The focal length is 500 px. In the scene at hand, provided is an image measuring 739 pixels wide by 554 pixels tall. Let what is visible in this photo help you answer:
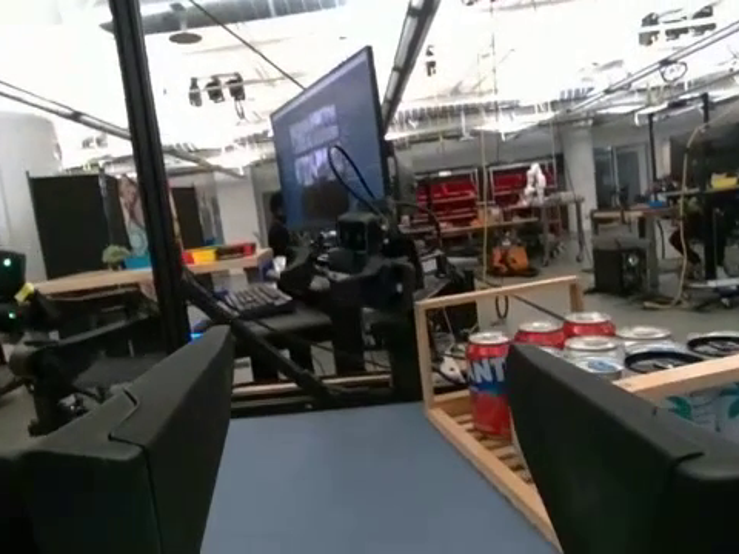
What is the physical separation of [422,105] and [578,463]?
5430 mm

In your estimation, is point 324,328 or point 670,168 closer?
point 324,328

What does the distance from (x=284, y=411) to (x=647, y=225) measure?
5055mm

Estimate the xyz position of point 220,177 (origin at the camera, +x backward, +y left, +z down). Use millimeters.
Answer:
(-5133, 1546, -1030)

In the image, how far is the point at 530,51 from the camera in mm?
5144

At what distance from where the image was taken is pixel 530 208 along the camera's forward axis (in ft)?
17.937

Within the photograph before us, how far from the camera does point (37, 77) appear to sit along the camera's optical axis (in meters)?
4.349

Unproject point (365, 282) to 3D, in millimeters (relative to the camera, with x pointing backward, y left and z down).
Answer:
(-604, 6, 6)

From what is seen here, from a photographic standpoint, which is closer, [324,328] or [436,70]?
[324,328]

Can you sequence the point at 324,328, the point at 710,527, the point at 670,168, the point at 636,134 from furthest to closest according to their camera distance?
1. the point at 636,134
2. the point at 670,168
3. the point at 324,328
4. the point at 710,527

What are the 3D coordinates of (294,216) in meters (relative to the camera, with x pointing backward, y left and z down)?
(-1.702, 0.256, -0.206)

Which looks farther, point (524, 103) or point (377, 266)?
point (524, 103)

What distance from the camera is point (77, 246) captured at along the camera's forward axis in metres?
3.371

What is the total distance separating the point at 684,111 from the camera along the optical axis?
5.219 m

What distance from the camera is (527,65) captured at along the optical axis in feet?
16.926

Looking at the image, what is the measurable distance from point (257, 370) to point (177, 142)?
15.464ft

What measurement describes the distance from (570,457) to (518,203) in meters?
5.625

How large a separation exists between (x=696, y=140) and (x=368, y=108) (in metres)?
4.686

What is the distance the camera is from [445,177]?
534.7 centimetres

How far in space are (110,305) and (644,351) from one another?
3.083 feet

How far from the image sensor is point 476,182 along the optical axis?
5407mm

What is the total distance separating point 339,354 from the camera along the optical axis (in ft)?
3.382

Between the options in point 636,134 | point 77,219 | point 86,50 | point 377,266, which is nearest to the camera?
point 377,266
